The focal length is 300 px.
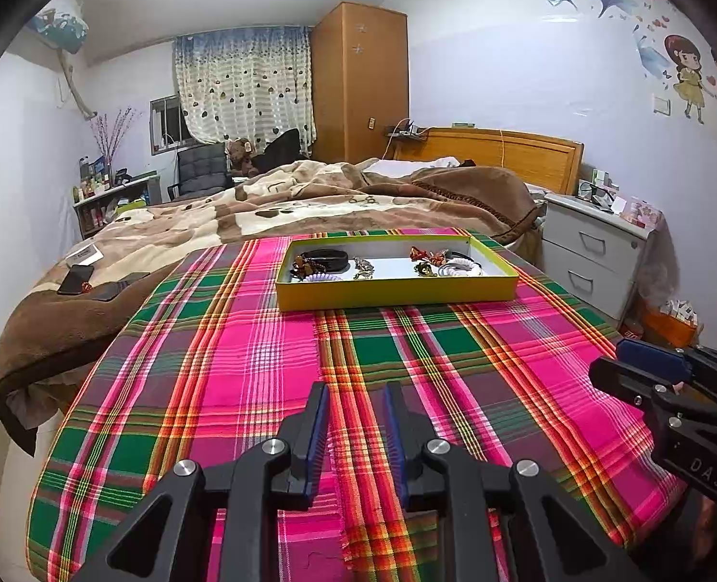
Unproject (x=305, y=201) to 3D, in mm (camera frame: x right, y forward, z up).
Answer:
(-212, 1150, 364)

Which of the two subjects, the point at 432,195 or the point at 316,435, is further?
the point at 432,195

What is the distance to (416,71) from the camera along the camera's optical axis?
5.997 feet

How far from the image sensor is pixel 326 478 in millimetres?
145

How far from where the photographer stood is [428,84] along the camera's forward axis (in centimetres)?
177.8

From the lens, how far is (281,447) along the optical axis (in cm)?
7.3

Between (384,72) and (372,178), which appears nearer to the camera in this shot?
(372,178)

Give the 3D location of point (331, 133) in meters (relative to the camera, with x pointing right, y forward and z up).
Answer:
(-0.221, 2.184, 1.302)

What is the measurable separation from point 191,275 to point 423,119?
214.1 centimetres

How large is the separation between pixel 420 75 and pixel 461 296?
7.504 ft

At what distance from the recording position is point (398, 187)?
1225mm

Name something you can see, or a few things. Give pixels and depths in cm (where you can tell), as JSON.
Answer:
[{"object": "lilac coil tie", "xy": [321, 278]}, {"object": "brown blanket", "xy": [314, 204]}, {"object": "plaid tablecloth", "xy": [247, 362], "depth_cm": 23.8}, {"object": "phone", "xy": [76, 279]}, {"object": "shallow yellow box", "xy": [396, 293], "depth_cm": 31.3}]

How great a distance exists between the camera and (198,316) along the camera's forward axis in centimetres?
30.4

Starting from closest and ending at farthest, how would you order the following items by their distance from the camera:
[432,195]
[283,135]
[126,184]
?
[432,195], [126,184], [283,135]

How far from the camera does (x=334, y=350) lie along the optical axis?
255 mm

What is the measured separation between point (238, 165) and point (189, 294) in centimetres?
240.2

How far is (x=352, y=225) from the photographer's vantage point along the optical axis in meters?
0.843

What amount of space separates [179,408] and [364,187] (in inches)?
51.93
